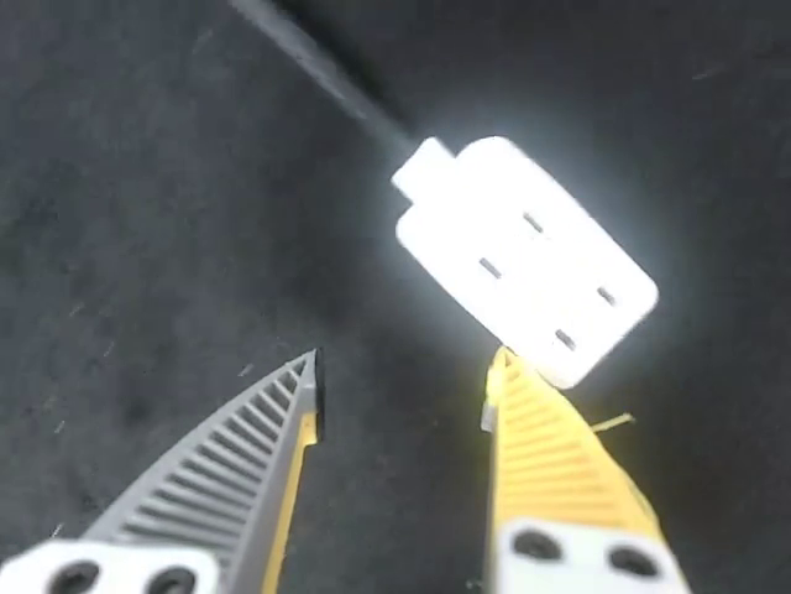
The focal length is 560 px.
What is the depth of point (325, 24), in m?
0.123
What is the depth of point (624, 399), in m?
0.142
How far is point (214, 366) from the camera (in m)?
0.142
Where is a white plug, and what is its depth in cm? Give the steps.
Location: (492, 228)
Edges: (416, 151), (612, 347)
Apparent span = √((612 - 416)² + (347 - 151)²) = 277 px
True span ≈ 6.7 cm
Depth = focal length × true span / apparent span = 560 × 6.7 / 277 = 13.5 cm
